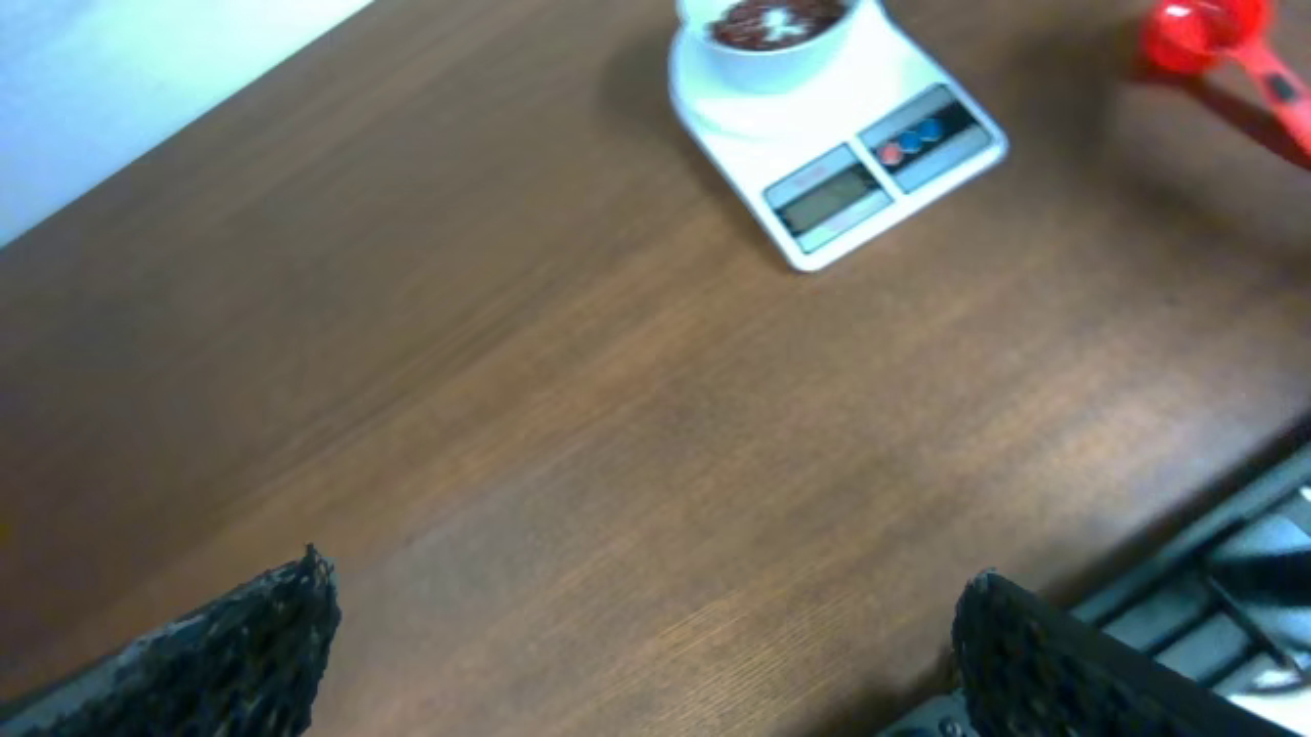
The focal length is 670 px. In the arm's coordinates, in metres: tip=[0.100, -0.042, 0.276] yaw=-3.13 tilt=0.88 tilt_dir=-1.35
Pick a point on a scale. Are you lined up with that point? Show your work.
Scale: pixel (844, 150)
Going straight down, the gripper lands at: (785, 635)
Error right in the image ≈ 0.058 m
Error up in the image ≈ 0.290 m
Image right, in the arm's axes = (cos(yaw), sin(yaw)) = (cos(-3.13), sin(-3.13)) = (-1.000, -0.012)
Image up, in the arm's axes = (-sin(yaw), cos(yaw)) = (0.012, -1.000)
Move = error right × image right + error up × image up = 0.058 × (-1.000, -0.012) + 0.290 × (0.012, -1.000) = (-0.055, -0.291) m
Goal = tip + move = (0.100, -0.042) + (-0.055, -0.291) = (0.045, -0.333) m
Length of the move = √((-0.055)² + (-0.291)²) = 0.296 m
Lined up (within 0.02 m)? 0.296 ≥ 0.02, so no
